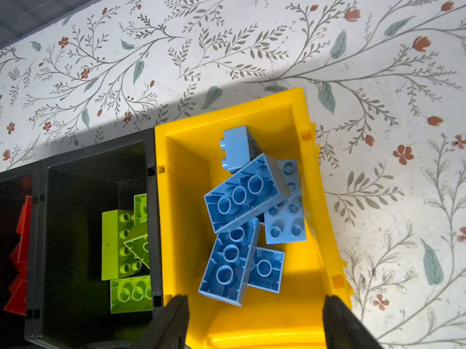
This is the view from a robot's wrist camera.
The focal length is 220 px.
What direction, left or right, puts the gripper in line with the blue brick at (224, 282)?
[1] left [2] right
1
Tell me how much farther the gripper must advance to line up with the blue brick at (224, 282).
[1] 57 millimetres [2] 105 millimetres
1
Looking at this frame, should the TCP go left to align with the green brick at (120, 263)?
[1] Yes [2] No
1
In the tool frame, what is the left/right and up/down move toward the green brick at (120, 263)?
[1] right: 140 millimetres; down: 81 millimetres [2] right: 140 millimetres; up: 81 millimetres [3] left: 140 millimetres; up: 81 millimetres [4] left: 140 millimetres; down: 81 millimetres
4
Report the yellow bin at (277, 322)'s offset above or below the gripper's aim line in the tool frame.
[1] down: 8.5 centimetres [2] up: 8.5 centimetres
1
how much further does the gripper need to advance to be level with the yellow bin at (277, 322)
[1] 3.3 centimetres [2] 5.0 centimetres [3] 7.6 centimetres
2
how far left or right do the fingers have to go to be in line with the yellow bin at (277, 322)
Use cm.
right: 1.5 centimetres
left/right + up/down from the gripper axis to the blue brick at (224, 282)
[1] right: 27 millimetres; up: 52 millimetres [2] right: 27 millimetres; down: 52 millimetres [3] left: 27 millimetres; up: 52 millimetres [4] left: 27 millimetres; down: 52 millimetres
4
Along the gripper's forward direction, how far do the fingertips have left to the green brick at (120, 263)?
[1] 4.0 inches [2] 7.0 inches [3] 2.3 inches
1
